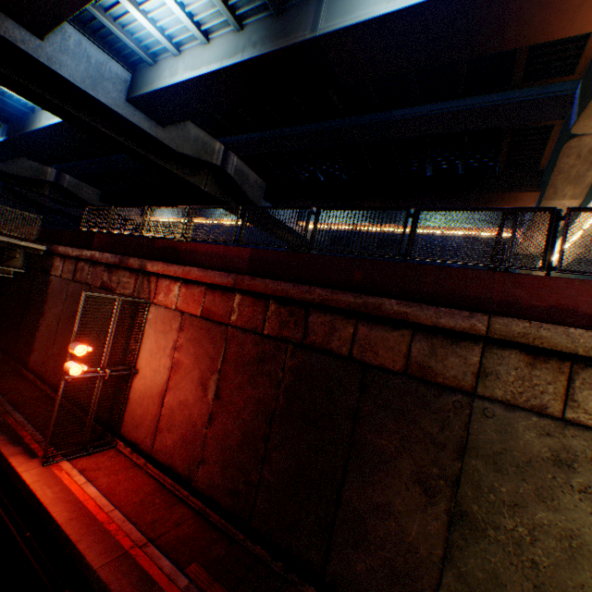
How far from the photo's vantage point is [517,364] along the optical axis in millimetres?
5055

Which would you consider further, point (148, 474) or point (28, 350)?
point (28, 350)

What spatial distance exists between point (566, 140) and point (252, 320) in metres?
13.5

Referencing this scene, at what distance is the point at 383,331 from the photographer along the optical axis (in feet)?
20.5

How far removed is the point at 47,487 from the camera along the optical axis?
7.45 metres

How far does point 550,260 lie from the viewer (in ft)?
17.6

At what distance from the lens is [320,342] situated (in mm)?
6934

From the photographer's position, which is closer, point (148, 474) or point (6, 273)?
point (148, 474)

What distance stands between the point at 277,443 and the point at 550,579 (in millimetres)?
5140

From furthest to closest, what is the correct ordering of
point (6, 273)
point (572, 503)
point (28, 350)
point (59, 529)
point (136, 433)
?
point (6, 273) > point (28, 350) > point (136, 433) > point (59, 529) > point (572, 503)

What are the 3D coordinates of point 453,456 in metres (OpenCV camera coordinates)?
(2.85, 2.90, 5.35)

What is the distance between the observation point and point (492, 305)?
18.1 ft

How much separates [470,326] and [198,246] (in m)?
8.09

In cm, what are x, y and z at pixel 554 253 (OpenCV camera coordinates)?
(1625, -265, 1861)

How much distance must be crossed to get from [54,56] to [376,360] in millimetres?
16776

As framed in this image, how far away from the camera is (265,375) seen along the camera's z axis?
761 cm

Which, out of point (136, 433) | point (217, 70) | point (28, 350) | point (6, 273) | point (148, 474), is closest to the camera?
point (148, 474)

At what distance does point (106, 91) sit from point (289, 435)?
16.7 m

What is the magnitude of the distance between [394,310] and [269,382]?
142 inches

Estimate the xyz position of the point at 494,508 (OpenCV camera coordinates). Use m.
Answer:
(3.34, 3.57, 4.98)

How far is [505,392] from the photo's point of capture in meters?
5.09

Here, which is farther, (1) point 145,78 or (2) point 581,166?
(1) point 145,78

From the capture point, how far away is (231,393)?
807cm
